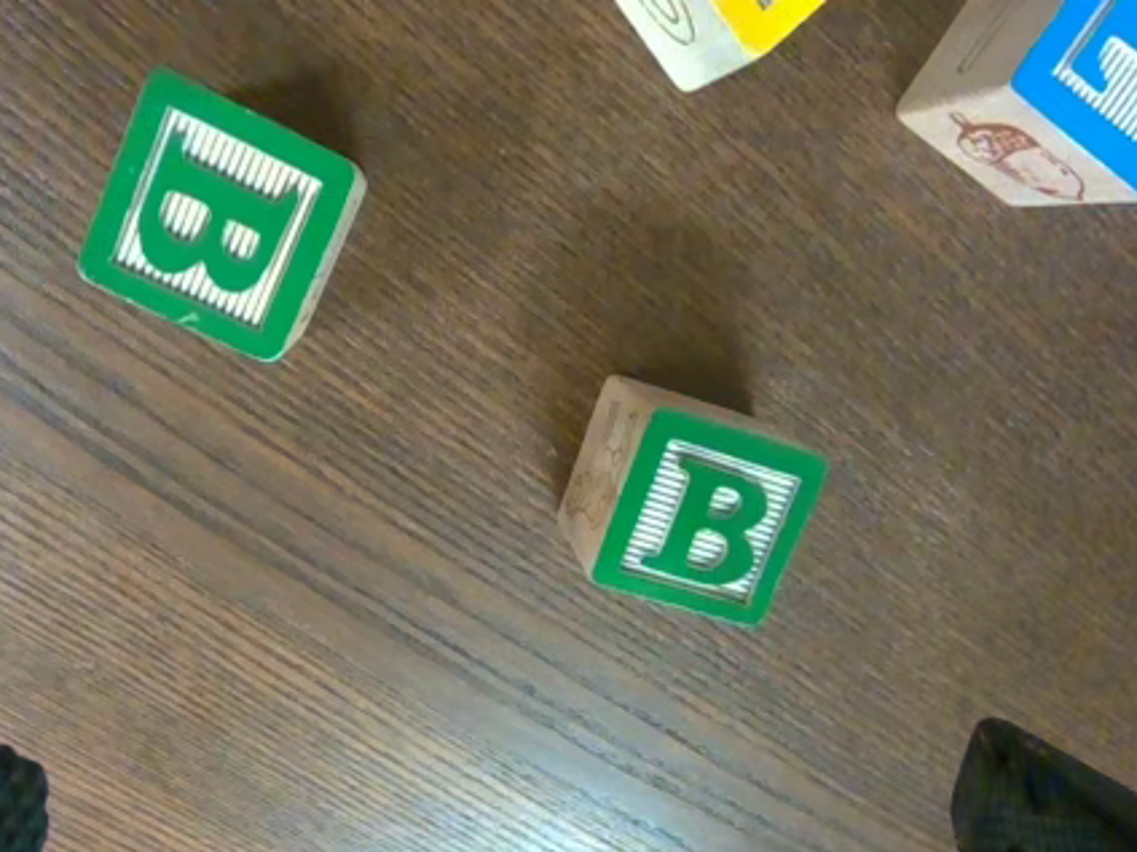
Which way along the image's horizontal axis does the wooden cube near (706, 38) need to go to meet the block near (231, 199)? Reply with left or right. Left.
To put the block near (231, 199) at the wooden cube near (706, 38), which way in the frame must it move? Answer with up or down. Up.
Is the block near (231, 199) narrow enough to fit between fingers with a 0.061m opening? Yes.
